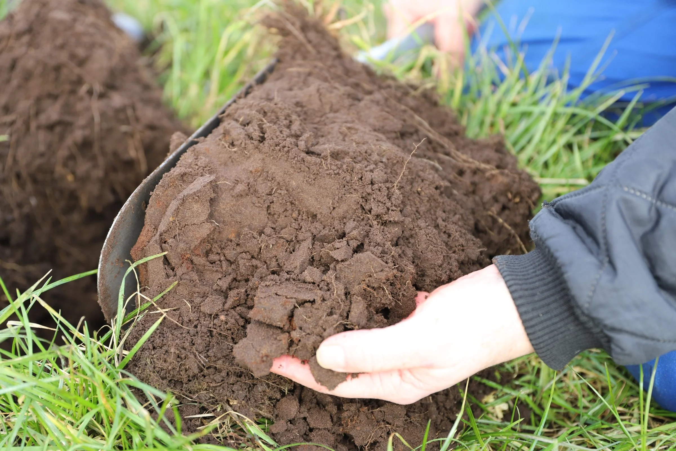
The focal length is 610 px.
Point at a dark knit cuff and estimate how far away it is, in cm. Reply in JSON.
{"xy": [546, 307], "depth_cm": 41.1}
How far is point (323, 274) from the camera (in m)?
0.432
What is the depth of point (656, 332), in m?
0.385
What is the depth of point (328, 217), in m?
0.454
